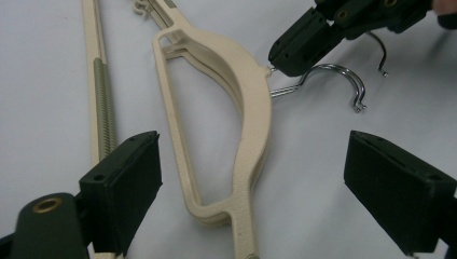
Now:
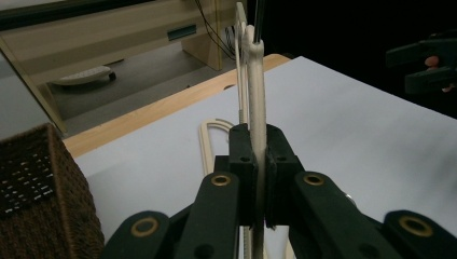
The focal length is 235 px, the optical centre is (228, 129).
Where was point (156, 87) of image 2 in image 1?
out of view
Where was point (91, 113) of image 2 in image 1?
out of view
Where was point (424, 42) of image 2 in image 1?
out of view
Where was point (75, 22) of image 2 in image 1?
out of view
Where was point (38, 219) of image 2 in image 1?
out of view
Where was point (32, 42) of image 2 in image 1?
out of view
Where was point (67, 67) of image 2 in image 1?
out of view
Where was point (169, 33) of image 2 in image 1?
out of view
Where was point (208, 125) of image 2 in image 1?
out of view
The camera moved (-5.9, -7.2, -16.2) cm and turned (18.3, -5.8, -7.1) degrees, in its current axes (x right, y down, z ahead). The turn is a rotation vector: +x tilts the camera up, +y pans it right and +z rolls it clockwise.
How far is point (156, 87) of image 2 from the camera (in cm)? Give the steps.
Same point in image 1: out of view, so can't triangulate
Estimated depth ≈ 173.7 cm
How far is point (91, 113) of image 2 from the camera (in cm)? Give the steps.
Same point in image 1: out of view, so can't triangulate
Estimated depth ≈ 153.3 cm
